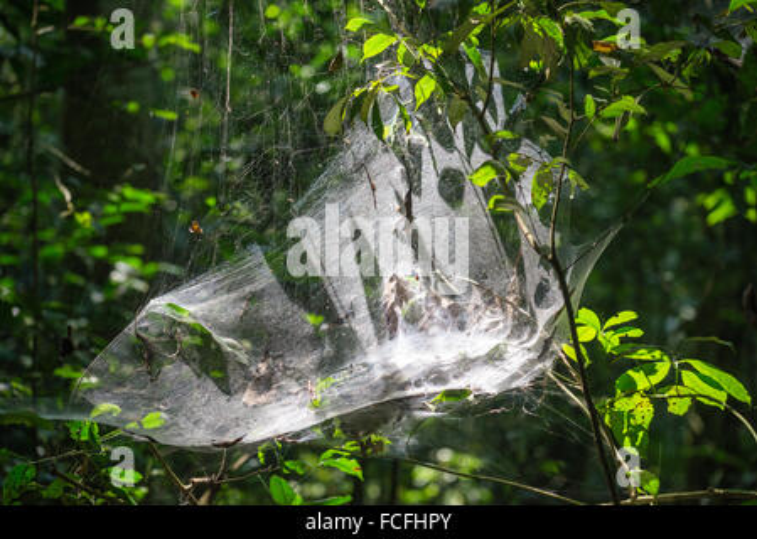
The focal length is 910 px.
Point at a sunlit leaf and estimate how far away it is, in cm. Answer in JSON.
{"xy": [722, 379], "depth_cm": 99.0}
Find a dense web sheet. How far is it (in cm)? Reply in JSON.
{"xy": [344, 310], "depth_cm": 123.7}
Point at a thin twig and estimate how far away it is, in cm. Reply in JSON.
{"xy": [172, 475], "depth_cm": 113.9}
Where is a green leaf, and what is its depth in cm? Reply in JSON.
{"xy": [692, 167], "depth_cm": 95.1}
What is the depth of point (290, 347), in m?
1.22
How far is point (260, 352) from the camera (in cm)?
122.1
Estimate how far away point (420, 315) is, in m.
1.16
